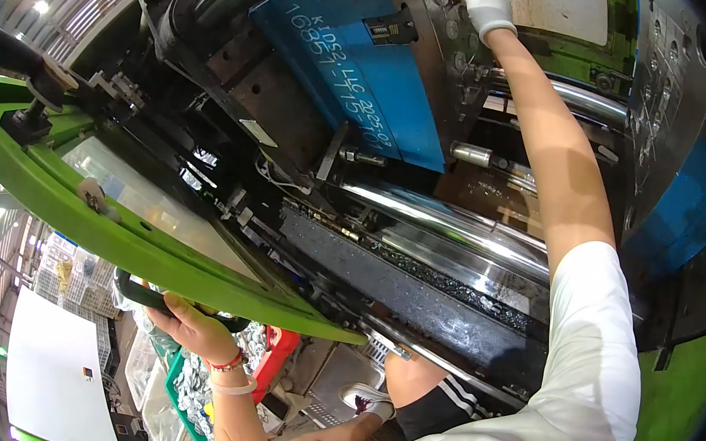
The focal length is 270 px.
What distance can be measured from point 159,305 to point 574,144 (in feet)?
1.49

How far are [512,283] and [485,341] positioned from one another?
0.12m

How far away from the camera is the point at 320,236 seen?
0.69 metres

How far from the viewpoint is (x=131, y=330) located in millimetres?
1880

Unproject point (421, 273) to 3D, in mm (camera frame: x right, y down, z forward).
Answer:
(142, 110, 526)

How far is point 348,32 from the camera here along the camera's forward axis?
257 millimetres

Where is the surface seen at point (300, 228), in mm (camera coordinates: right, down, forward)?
(-146, 24, 732)

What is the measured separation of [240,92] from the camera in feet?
1.04

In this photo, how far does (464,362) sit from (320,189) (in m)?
0.43

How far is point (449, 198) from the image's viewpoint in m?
0.84

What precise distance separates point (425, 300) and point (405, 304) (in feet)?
0.13

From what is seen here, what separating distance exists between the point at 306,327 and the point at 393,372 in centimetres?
25.2

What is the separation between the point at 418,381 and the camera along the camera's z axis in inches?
16.83

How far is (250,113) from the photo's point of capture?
345 millimetres

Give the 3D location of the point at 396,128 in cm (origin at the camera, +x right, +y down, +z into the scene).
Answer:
(7.0, -14.5, 39.8)

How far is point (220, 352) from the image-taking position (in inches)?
9.61

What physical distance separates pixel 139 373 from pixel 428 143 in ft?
5.64

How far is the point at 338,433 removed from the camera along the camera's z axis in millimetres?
553
